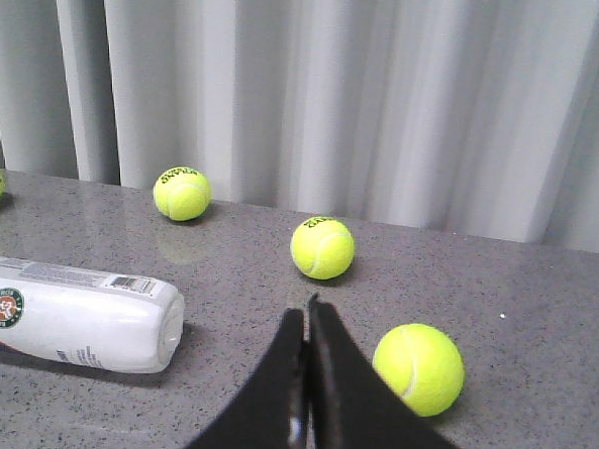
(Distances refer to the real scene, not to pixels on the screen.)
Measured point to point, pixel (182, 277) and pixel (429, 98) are thirty-six centimetres apart.
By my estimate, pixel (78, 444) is thirty-five centimetres from the camera.
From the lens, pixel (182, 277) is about fifty-two centimetres away.
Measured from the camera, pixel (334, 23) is fifty-seven centimetres away.
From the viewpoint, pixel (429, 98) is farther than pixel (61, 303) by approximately twenty-two centimetres.
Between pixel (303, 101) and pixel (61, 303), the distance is thirty-nine centimetres.
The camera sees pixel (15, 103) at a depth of sixty-eight centimetres.
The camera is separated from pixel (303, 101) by sixty-four centimetres.
